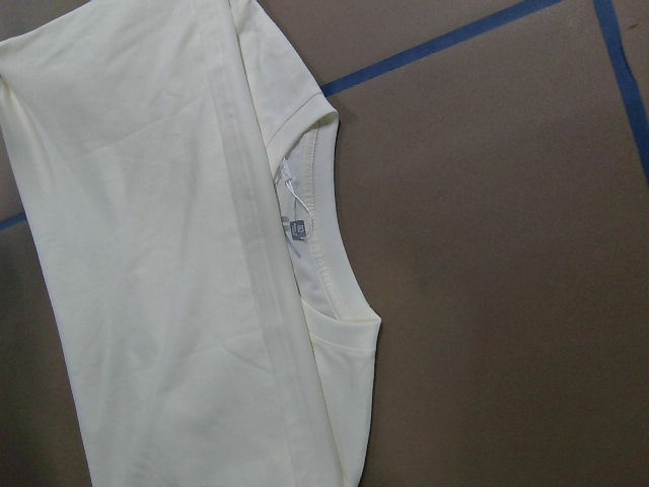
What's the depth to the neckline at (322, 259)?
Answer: approx. 37.0 cm
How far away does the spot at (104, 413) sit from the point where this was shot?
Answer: approx. 45.5 cm
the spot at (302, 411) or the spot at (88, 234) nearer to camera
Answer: the spot at (302, 411)
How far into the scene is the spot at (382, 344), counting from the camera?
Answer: approx. 35.4 cm
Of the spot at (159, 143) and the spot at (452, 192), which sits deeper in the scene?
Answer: the spot at (159, 143)
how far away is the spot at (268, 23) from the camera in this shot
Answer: approx. 39.2 cm
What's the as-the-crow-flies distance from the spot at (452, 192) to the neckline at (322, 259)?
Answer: approx. 11.1 cm
